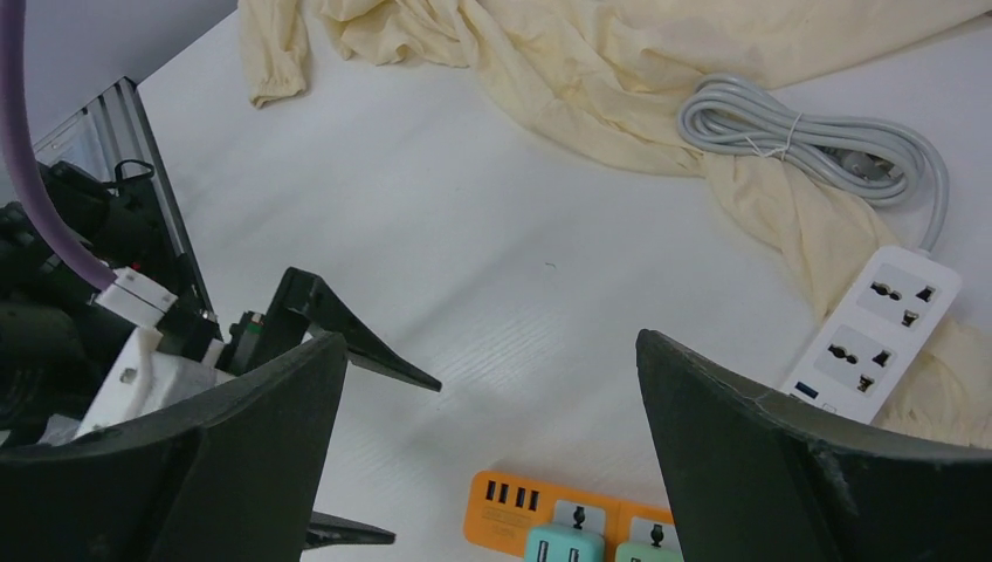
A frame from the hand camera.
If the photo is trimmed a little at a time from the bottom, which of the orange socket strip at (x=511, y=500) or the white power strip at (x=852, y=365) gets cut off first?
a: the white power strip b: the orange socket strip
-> b
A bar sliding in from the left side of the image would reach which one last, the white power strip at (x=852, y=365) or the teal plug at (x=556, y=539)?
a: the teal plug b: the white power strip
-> b
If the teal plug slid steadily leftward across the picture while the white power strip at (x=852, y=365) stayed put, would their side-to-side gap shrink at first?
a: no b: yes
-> a
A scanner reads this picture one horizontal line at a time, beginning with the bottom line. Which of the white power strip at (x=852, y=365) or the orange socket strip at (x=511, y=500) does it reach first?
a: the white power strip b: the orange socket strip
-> b
